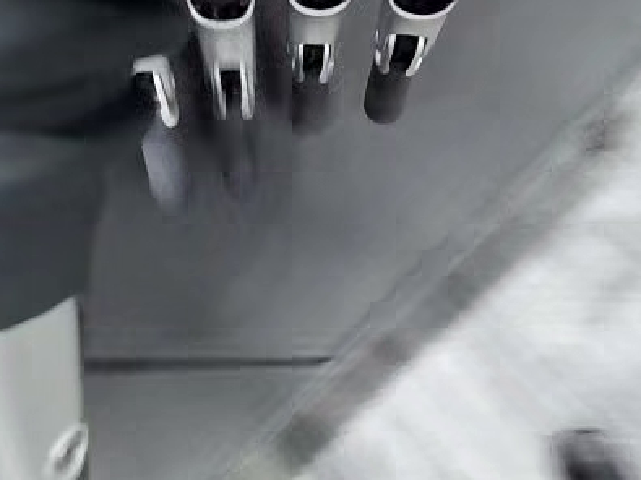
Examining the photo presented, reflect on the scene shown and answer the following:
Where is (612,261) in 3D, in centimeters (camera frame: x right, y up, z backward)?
(32.2, -2.3, -61.1)

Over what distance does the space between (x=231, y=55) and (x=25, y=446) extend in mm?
93

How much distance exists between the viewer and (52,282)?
64 mm

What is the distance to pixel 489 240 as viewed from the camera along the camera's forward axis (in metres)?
0.666

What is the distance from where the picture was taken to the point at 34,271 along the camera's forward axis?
6.1 cm

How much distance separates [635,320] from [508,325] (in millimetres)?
123

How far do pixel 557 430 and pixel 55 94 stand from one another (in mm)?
643

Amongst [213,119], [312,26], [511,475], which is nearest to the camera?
[312,26]

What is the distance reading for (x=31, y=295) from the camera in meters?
0.062

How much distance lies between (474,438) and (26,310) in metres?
0.633

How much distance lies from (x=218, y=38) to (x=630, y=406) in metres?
0.609

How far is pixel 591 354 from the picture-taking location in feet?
1.957

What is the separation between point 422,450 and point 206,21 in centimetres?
62.2

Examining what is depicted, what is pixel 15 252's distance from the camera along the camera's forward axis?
0.191ft

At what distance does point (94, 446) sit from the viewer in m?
0.282

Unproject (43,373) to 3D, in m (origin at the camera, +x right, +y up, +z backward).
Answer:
(-0.037, -0.018, -0.066)

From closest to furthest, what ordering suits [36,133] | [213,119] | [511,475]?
[36,133] → [213,119] → [511,475]

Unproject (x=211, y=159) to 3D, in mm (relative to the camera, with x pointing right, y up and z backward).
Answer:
(-40, 30, -185)

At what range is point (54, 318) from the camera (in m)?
0.066

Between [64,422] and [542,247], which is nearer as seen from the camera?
[64,422]

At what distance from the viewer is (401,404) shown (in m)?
0.657

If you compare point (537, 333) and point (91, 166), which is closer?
point (91, 166)

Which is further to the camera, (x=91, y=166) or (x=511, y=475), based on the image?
(x=511, y=475)
